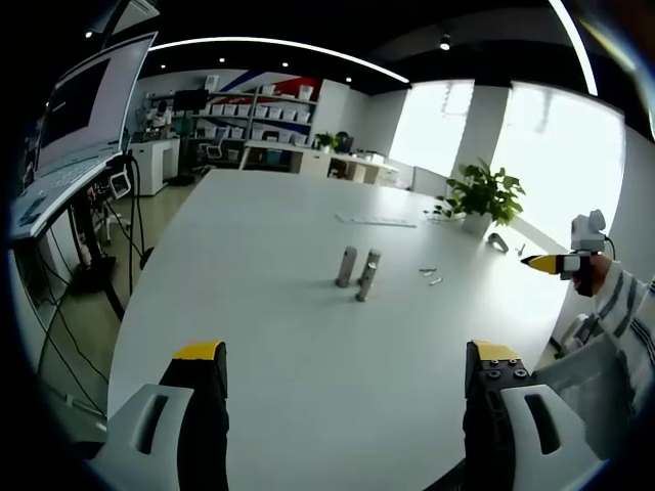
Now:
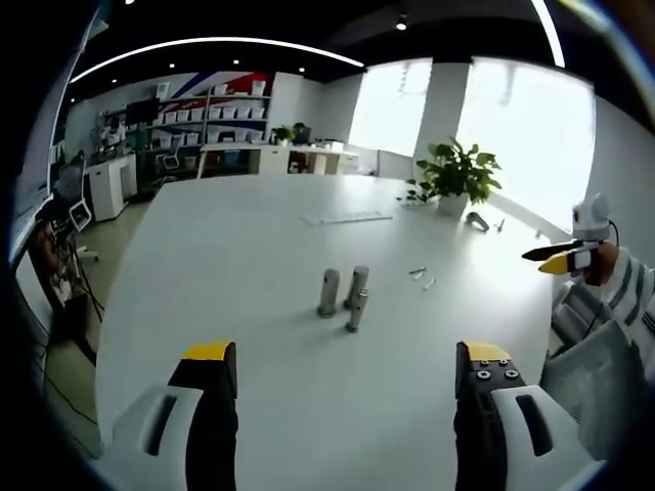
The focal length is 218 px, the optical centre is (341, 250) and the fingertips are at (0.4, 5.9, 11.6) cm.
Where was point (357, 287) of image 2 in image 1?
[369, 264]
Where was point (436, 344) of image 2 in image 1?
[433, 326]
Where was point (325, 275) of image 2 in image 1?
[346, 250]
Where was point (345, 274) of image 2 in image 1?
[362, 255]
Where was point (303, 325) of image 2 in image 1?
[319, 290]
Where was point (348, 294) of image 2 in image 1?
[362, 273]
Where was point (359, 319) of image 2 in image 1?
[367, 290]
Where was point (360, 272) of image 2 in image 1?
[374, 253]
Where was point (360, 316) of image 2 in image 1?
[368, 286]
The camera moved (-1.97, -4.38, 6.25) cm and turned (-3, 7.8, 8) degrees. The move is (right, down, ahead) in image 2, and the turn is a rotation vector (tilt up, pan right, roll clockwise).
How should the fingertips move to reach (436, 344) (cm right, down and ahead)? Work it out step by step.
Same point in image 1: (433, 326)
Lens distortion: too large to triangulate
Depth by eye ≈ 25.9 cm
Right of the camera ≈ 13.0 cm
Down from the camera ≈ 12.8 cm
From the fingertips = (right, down, depth) − fingertips = (13.0, 12.8, 25.9) − (0.4, 5.9, 11.6) = (12.6, 6.9, 14.3) cm
Between the fingers? no
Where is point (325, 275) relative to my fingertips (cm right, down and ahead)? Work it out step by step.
Same point in image 1: (346, 250)
Lens distortion: small
Without the rotation = (346, 250) rotated by (3, -7.8, -8) degrees = (315, 240)
Disparity in y = 240 − 275 = -35 px
Pixels from centre = 240 − 250 = -10 px
Depth = (focal length × move down − pixels from centre × move ahead) ÷ disparity = (218 × (-4.38) − (-10) × 6.25) ÷ (-35) = (-954.84 − (-62.5)) ÷ (-35) = -892.34 ÷ (-35) = 25.5 cm
Right of the camera = (x − centre x) × depth ÷ focal length = (325 − 341) × 25.5 ÷ 218 = -1.9 cm
Down from the camera = (y − centre y) × depth ÷ focal length = (275 − 250) × 25.5 ÷ 218 = 2.9 cm
From the fingertips = (right, down, depth) − fingertips = (-1.9, 2.9, 25.5) − (0.4, 5.9, 11.6) = (-2.3, -3.0, 13.9) cm
Between the fingers? no
